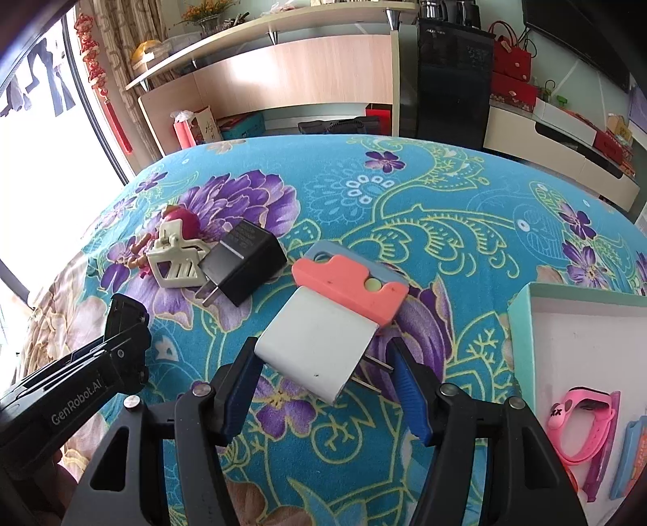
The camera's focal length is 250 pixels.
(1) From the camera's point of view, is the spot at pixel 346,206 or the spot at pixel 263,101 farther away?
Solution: the spot at pixel 263,101
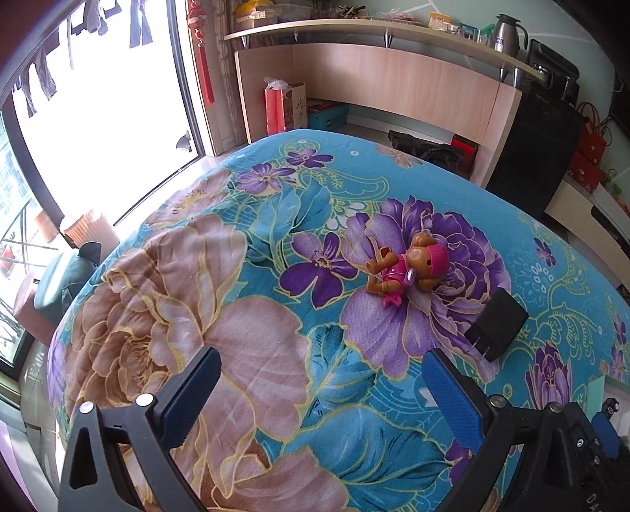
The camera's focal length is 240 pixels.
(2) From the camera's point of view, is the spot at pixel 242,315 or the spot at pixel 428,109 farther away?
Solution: the spot at pixel 428,109
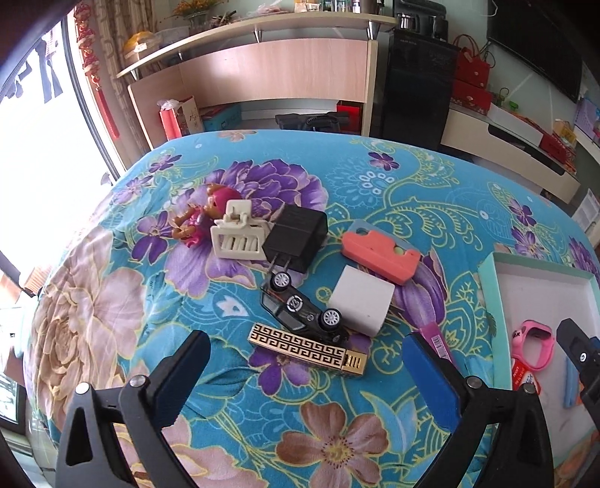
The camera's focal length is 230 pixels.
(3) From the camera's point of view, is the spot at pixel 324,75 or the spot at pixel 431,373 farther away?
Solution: the spot at pixel 324,75
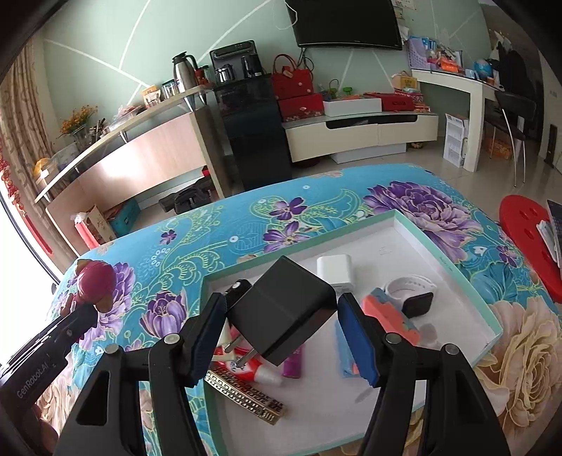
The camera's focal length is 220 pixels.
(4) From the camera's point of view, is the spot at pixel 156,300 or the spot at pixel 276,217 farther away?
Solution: the spot at pixel 276,217
